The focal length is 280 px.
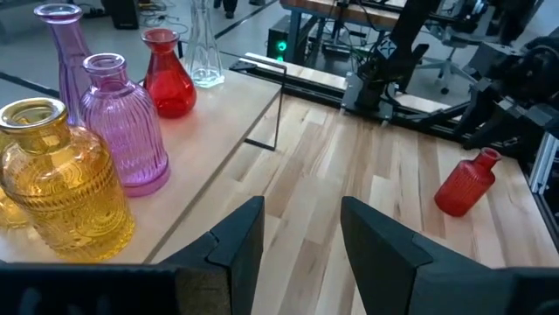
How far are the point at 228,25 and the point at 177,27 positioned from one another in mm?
614

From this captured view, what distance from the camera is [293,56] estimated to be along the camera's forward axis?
2014 millimetres

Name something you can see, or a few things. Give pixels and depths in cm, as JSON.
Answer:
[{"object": "red vase", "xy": [465, 180], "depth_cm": 46.7}]

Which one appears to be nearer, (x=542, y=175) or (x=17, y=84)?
(x=542, y=175)

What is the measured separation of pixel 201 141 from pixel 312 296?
24.9cm

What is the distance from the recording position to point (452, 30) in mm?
2704

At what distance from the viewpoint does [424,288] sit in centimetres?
5.7

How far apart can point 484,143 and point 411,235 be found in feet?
1.342

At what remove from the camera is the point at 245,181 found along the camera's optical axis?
50.9cm

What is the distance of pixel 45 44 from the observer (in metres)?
2.612

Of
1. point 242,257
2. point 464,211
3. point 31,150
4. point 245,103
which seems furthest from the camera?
point 464,211

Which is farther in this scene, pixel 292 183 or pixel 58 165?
pixel 292 183

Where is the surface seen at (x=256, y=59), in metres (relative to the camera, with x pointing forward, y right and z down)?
(0.807, -0.071, -0.288)

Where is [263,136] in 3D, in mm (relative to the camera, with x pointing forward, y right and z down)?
(611, -39, -51)

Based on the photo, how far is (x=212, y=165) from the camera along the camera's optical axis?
12.91 inches

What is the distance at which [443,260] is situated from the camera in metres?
0.060

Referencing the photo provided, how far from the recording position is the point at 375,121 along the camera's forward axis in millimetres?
706

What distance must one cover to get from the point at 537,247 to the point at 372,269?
1.902 feet
